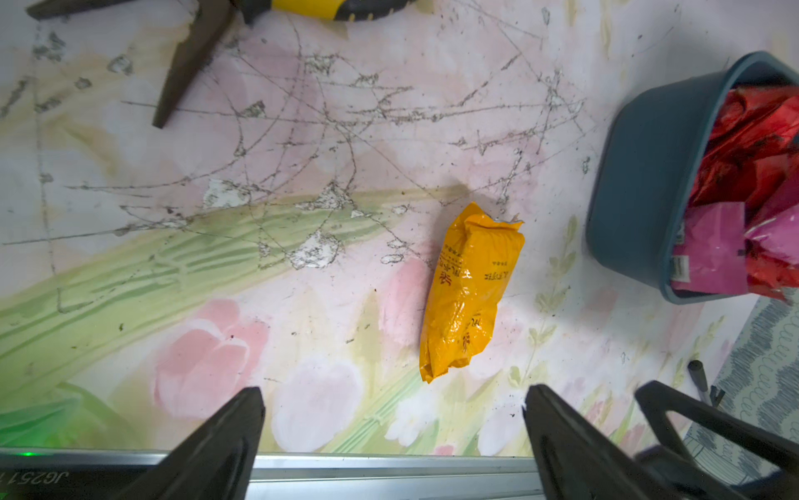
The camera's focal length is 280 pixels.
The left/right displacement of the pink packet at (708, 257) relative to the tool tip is 20.1 centimetres right.
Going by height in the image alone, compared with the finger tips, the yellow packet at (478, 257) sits higher.
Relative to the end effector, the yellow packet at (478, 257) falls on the right.
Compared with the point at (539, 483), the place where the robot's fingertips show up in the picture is higher.
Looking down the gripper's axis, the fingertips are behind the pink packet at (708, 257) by 9.3 centimetres.
